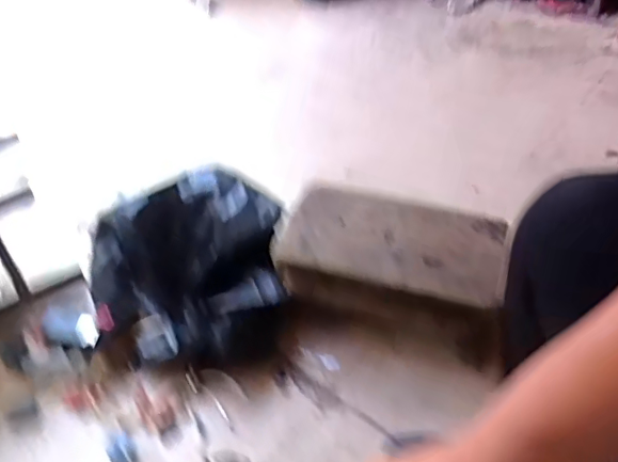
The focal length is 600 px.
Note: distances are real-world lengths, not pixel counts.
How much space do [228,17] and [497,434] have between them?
1.502 metres

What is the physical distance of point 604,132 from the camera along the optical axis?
1.169m

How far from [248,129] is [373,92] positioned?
32.1 cm

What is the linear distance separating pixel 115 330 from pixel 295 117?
2.221 feet

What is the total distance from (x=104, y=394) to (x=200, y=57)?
3.565 feet

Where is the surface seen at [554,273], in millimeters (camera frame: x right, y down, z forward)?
(154, 27, 378)

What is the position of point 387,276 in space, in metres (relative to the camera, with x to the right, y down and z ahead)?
(0.099, 0.058, 0.755)

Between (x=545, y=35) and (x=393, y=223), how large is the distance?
1.030 meters

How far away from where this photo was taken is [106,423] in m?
0.783

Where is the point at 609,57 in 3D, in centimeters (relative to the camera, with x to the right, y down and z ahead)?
(71.2, -41.2, 142.1)

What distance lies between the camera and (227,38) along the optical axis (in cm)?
158.9

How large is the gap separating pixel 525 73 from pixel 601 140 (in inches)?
14.73

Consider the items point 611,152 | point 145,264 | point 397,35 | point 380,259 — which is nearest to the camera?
point 380,259

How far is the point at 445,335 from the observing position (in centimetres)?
81.2

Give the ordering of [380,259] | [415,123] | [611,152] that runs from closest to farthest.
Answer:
[380,259], [611,152], [415,123]

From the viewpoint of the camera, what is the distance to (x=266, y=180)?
1.424 m

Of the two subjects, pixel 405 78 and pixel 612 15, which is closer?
pixel 405 78

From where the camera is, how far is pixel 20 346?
0.872 meters

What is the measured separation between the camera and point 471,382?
0.790 m

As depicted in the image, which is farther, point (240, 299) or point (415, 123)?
point (415, 123)

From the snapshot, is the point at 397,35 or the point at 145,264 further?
the point at 397,35

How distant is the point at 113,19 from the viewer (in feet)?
5.849

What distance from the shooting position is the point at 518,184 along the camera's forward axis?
1.205 metres
